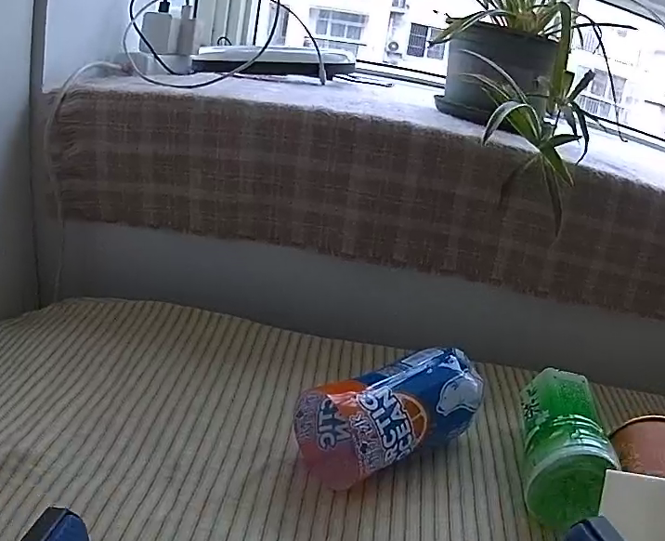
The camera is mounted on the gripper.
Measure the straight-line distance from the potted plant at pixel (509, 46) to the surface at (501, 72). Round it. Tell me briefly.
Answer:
5 cm
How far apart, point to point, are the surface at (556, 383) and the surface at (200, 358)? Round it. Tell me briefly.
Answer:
Straight line: 30 cm.
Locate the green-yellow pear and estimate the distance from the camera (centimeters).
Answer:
I can't answer that: there isn't a green-yellow pear in the photo.
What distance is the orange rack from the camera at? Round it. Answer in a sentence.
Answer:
This image doesn't seem to have an orange rack in it.
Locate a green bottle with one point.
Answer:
(565, 455)
